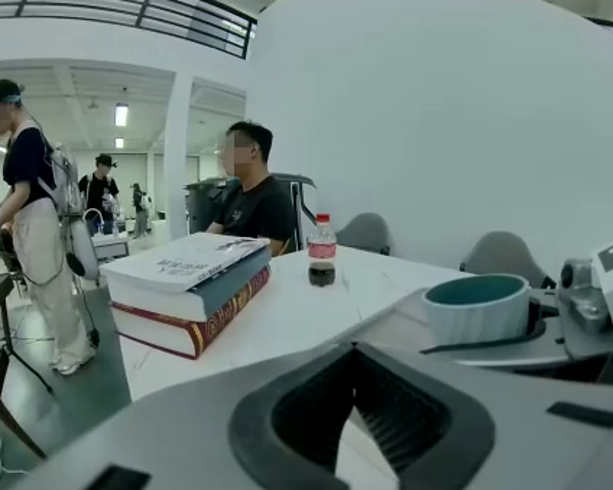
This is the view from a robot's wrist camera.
Input: What's the camera depth reading for the surface at 402,304?
a. 0.49 m
b. 0.35 m
Output: b. 0.35 m
Input: Give me the direct distance from the surface at 227,204 to the surface at 425,93.
a. 5.92 m
b. 2.93 m
c. 1.45 m
d. 11.95 m
Output: c. 1.45 m
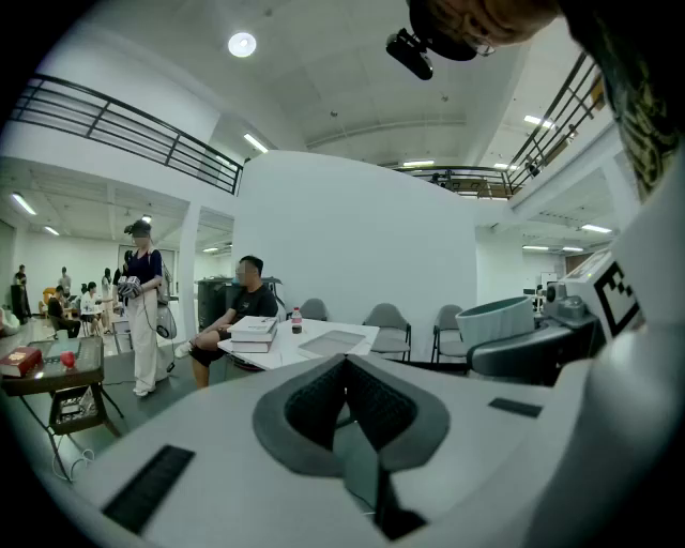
Input: What's the camera depth reading for the surface at 351,257?
a. 0.71 m
b. 2.03 m
c. 1.20 m
Output: b. 2.03 m
Input: Give me the direct distance from the surface at 354,176 to the surface at 278,226.
a. 0.76 m
b. 1.41 m
c. 0.40 m
d. 2.64 m
Output: b. 1.41 m
